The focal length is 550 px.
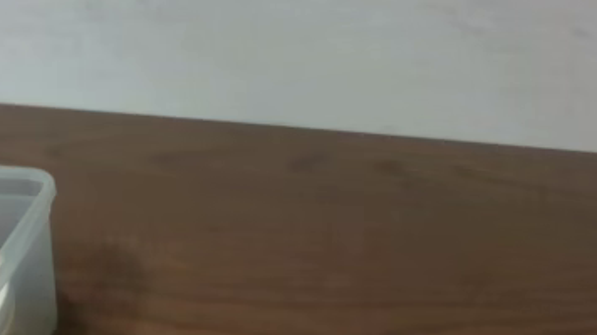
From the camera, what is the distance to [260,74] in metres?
0.57

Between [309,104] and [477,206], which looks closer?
[477,206]

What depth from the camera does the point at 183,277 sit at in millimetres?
374

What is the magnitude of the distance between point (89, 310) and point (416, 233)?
0.840 feet

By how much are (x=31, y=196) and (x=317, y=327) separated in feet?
0.61

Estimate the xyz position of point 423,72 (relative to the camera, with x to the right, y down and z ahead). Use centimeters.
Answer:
(12.8, -9.7, 57.2)

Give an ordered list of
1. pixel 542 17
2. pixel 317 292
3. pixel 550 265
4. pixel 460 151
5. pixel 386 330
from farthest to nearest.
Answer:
pixel 460 151 → pixel 542 17 → pixel 550 265 → pixel 317 292 → pixel 386 330

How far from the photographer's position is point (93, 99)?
59.3 centimetres

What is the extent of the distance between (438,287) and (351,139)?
0.24 m

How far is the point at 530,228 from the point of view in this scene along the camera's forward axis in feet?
1.53

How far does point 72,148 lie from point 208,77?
0.509 feet

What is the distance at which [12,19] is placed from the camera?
558 millimetres

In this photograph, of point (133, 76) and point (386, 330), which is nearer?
point (386, 330)

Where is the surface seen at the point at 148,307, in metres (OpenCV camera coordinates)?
(-0.097, 0.091, 0.344)

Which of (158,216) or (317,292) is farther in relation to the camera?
(158,216)

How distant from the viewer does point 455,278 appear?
1.304 ft

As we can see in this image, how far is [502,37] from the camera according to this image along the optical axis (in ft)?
1.82

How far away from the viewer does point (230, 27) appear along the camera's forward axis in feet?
1.81

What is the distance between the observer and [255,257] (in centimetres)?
40.0

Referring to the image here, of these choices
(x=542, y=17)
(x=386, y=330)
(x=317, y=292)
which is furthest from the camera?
(x=542, y=17)

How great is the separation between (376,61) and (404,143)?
97 millimetres

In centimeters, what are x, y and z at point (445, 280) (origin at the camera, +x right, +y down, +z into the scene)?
(10.6, 8.3, 39.5)

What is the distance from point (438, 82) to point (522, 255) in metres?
0.22
